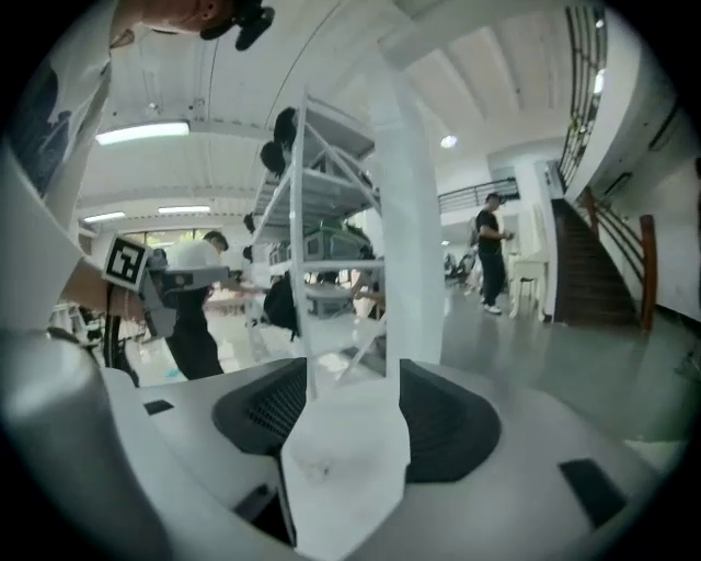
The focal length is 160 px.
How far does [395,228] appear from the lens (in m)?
0.72

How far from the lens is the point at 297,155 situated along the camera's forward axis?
1.764 ft

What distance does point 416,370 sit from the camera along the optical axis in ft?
0.24

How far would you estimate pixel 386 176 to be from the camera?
28.44 inches

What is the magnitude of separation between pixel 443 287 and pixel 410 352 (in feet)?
1.18

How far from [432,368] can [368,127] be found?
46.95 inches

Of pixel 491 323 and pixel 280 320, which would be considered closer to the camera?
pixel 280 320

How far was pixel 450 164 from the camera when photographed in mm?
3243

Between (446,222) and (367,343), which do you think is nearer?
(367,343)

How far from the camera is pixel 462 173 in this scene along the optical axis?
316.4 centimetres

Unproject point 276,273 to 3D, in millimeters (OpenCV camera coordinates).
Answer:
(-394, -43, 805)

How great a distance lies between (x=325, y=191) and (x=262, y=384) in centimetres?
91.8

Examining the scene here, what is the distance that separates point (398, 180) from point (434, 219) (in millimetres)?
250

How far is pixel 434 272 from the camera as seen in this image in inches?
28.14

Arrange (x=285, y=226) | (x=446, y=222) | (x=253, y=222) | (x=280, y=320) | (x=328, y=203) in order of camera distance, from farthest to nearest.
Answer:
1. (x=446, y=222)
2. (x=253, y=222)
3. (x=285, y=226)
4. (x=328, y=203)
5. (x=280, y=320)

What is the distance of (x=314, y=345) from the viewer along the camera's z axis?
0.81 metres

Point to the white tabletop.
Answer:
[344,461]

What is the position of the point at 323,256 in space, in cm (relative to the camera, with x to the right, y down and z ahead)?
(-13.8, -11.7, 76.4)
